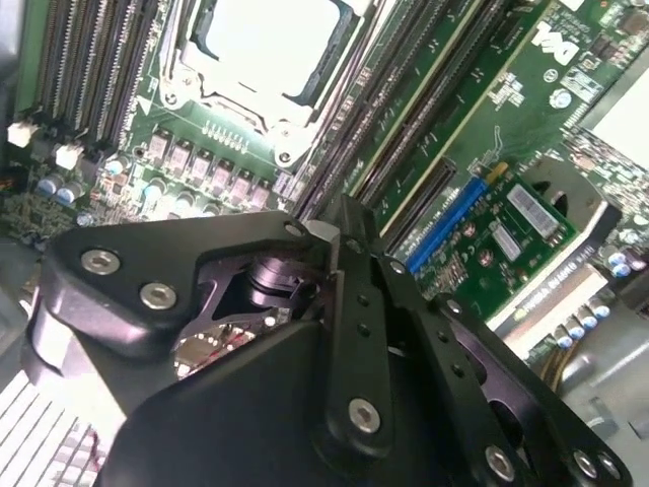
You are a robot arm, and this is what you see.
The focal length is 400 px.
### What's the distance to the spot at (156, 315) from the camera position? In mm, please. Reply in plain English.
The distance from the camera to the spot at (156, 315) is 69 millimetres.

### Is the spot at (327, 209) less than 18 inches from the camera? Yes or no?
yes

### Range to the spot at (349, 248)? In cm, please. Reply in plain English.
Measured from the camera, the spot at (349, 248) is 13 centimetres away.

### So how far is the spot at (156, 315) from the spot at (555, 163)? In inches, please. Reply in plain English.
The spot at (555, 163) lies at a distance from the spot at (156, 315) of about 6 inches.

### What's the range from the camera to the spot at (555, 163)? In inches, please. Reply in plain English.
The camera is separated from the spot at (555, 163) by 6 inches.

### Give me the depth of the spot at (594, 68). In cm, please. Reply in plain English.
From the lens, the spot at (594, 68) is about 17 centimetres away.

